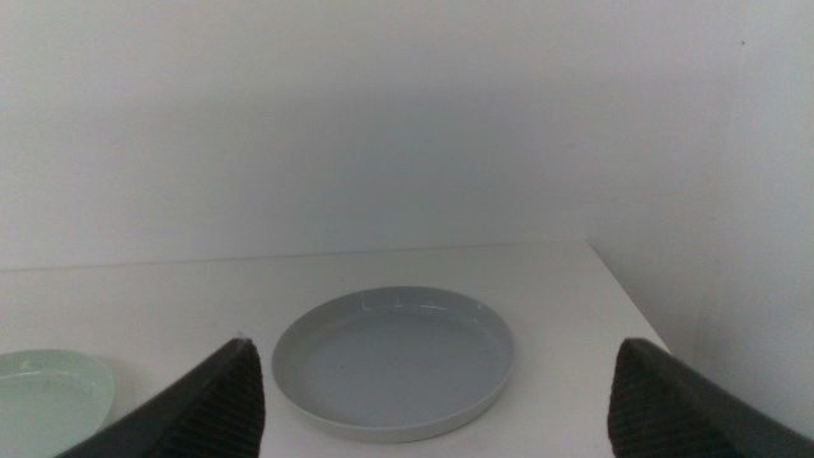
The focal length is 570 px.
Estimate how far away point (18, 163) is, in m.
0.62
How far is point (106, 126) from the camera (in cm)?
61.1
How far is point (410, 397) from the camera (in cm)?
41.8
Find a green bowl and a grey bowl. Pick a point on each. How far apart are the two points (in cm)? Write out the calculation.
Green bowl: at (46, 395), depth ≈ 43.8 cm
Grey bowl: at (396, 360), depth ≈ 45.9 cm
Difference across the image ≈ 26.6 cm
Depth difference = 45.9 − 43.8 = 2.1 cm
Distance = √(difference across the image² + depth difference²) = √(26.6² + 2.1²) = 26.7 cm
